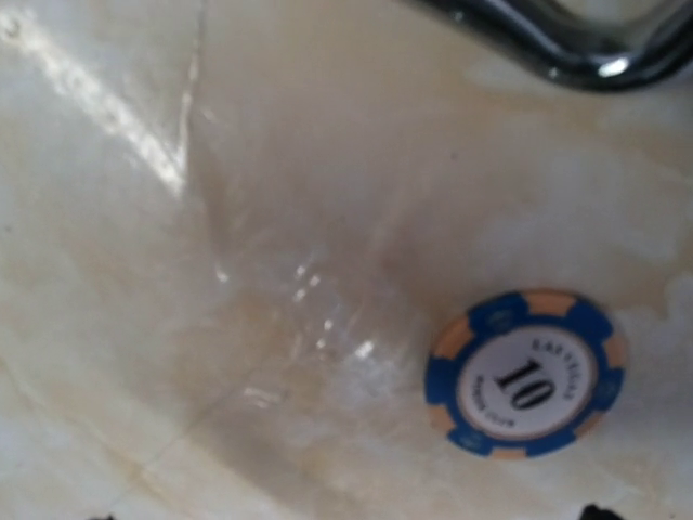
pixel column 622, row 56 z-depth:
7.0 centimeters
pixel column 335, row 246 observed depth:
9.7 centimeters
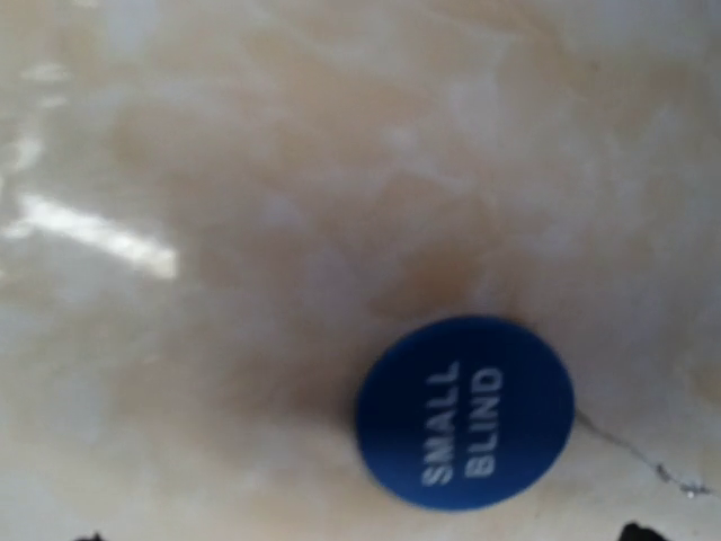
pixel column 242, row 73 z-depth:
10.7 centimeters
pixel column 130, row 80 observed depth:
10.6 centimeters
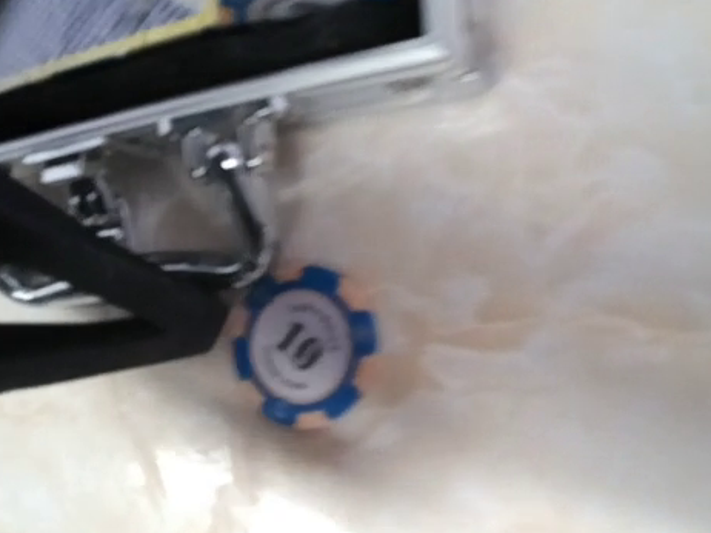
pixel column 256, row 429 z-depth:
19.8 centimeters
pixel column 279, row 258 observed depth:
19.8 centimeters
